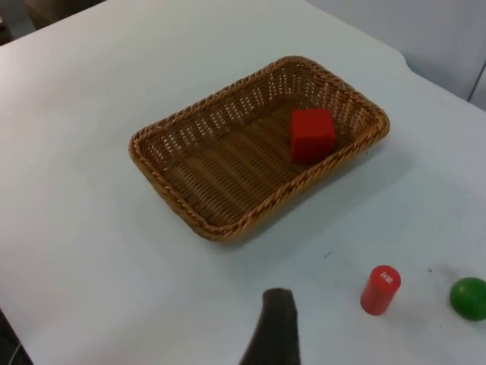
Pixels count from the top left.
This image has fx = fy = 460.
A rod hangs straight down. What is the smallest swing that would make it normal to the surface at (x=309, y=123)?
Around 0°.
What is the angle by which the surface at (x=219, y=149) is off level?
Around 1°.
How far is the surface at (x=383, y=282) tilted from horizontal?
Around 5°.
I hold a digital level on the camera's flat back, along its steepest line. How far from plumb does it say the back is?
Around 51°.
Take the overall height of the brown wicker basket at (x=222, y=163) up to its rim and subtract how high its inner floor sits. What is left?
Around 5.3 cm.
